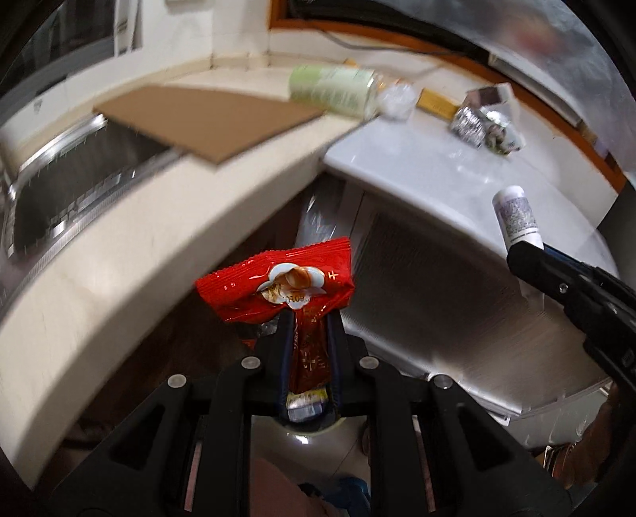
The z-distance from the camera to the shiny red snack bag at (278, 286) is 4.1 in.
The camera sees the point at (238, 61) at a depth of 21.0 in.
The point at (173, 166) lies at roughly 6.8 in from the camera.
